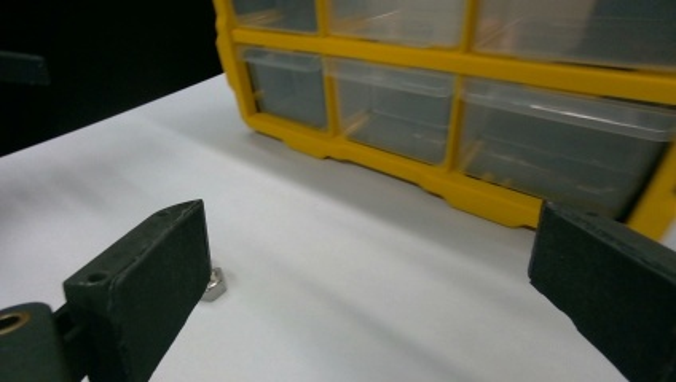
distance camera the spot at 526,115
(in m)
0.23 meters

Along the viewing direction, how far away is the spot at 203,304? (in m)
0.23 meters

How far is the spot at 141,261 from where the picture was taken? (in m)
0.07 meters

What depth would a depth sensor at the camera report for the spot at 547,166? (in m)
0.23 meters

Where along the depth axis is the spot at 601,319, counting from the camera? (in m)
0.07 meters

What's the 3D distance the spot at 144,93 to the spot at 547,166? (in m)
1.40 meters

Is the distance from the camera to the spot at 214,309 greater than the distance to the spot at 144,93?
No

